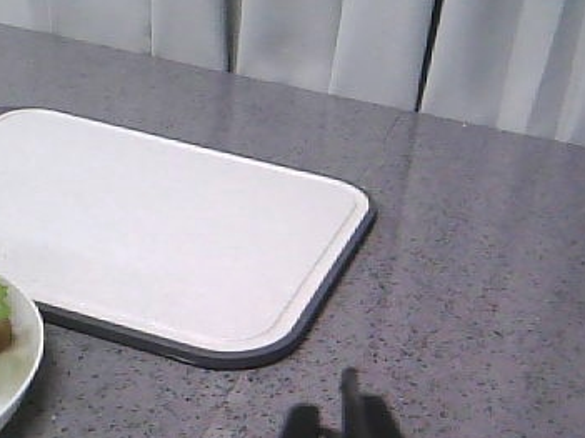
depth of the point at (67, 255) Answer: Roughly 482 millimeters from the viewpoint.
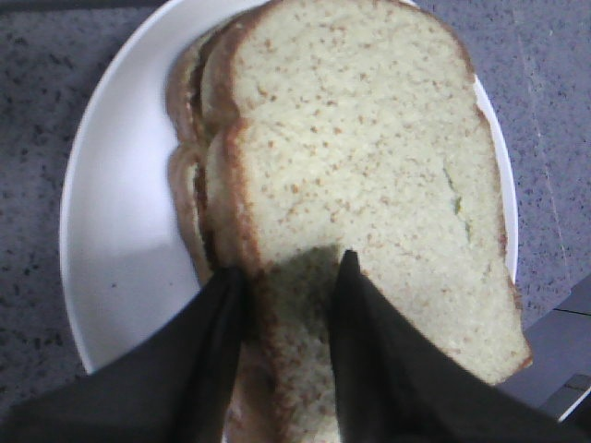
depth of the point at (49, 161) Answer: Roughly 129 millimeters from the viewpoint.
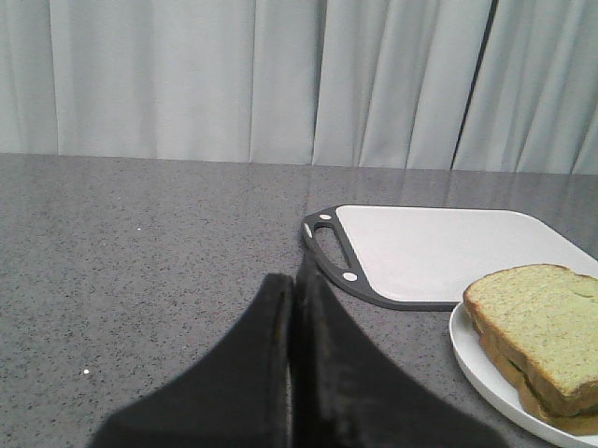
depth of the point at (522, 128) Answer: Roughly 887 millimeters from the viewpoint.
